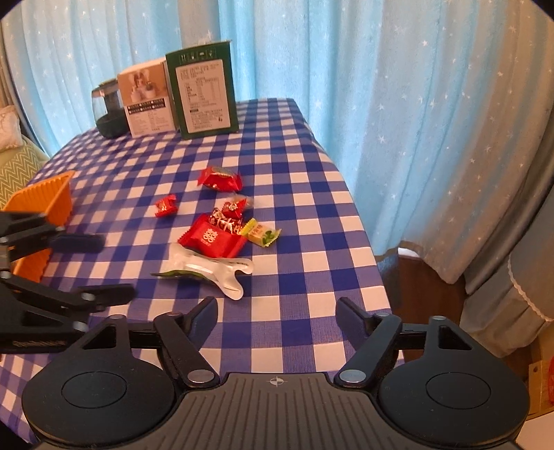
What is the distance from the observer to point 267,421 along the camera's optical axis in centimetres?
4.3

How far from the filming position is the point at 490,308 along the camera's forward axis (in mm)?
792

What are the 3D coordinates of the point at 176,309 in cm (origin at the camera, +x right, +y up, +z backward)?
(-10.5, -7.3, -25.2)

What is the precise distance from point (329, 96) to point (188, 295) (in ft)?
2.431

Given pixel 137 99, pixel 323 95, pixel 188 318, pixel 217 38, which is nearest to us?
pixel 188 318

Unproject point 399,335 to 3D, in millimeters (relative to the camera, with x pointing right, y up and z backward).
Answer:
(42, -33, -78)

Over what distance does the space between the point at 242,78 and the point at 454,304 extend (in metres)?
1.313

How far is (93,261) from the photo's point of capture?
0.974 feet

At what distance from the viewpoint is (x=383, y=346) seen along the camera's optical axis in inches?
2.72

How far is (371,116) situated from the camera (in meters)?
0.714

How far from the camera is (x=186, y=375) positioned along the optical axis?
0.185 ft

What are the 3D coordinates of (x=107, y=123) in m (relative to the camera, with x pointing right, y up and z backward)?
(-0.465, 0.322, -0.553)

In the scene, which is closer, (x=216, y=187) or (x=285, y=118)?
(x=216, y=187)

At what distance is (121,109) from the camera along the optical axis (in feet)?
1.853

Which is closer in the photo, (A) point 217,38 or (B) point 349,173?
(A) point 217,38

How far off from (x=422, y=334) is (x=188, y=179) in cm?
41.0

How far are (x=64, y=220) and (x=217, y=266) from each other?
0.340 m

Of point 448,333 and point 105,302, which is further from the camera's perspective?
point 105,302

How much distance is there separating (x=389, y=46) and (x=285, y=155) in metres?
0.505

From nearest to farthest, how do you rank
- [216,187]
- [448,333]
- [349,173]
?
[448,333] → [216,187] → [349,173]

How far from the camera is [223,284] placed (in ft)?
0.814

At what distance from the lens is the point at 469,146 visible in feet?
2.326

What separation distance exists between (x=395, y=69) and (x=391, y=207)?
20.47 inches
